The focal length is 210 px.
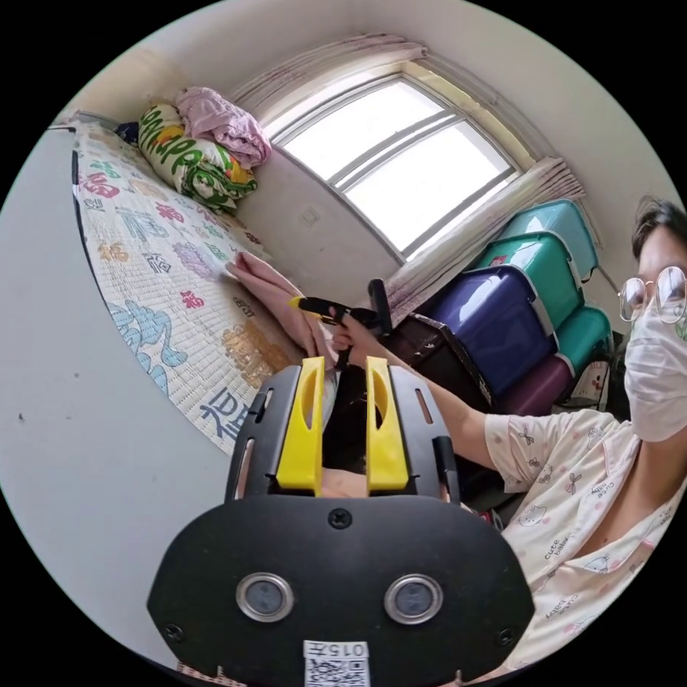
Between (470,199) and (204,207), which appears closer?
(204,207)

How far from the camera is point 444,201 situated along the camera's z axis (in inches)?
59.38

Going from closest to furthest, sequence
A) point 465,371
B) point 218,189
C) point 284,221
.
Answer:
point 465,371 < point 218,189 < point 284,221

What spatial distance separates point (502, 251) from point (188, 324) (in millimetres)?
1615

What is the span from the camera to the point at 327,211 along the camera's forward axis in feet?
4.61

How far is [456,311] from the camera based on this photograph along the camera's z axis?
1027 mm

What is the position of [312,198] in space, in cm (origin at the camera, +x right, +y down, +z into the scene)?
(-23.7, -110.8, 138.1)

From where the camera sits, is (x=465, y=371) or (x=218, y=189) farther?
(x=218, y=189)

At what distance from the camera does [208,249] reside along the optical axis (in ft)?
2.27

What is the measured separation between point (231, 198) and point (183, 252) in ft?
3.72

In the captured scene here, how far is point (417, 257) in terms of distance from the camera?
52.75 inches

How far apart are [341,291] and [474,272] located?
0.93m

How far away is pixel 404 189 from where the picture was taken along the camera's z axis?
1521 millimetres

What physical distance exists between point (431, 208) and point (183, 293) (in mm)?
1943

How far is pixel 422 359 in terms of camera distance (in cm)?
79.4

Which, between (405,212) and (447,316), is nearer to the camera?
(447,316)

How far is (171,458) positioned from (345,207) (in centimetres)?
169.4

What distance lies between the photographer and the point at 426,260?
4.135 feet

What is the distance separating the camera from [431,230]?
5.150ft

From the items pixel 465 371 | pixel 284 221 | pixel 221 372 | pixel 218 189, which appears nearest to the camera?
pixel 221 372

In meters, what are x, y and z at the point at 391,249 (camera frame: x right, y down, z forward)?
(0.356, -0.701, 1.447)

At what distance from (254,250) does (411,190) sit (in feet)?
4.66

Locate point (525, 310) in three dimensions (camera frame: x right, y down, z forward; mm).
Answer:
(878, -172, 774)
